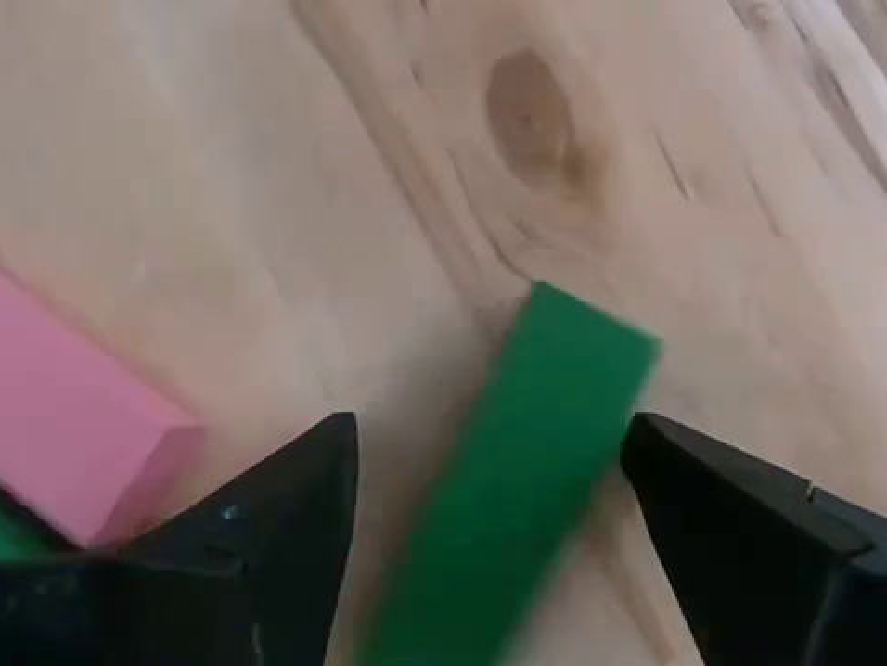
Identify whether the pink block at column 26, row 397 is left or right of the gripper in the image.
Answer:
left
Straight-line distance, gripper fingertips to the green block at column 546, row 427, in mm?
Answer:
8
